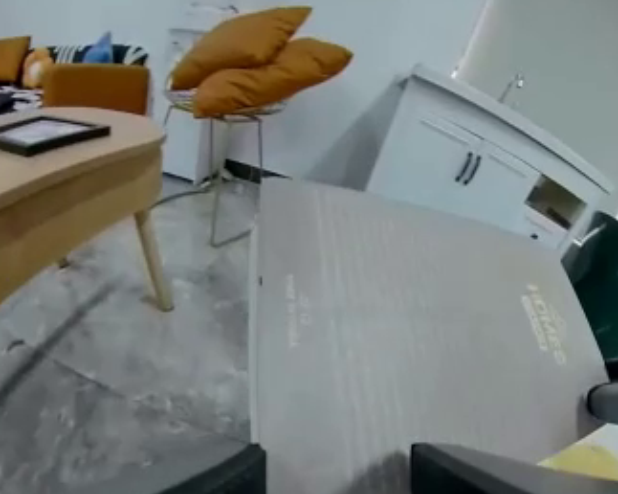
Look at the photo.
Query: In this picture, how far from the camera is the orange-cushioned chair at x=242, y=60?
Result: approx. 86.2 cm
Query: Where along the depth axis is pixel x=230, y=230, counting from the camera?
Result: approx. 116.1 cm
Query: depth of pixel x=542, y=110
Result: approx. 126.4 cm
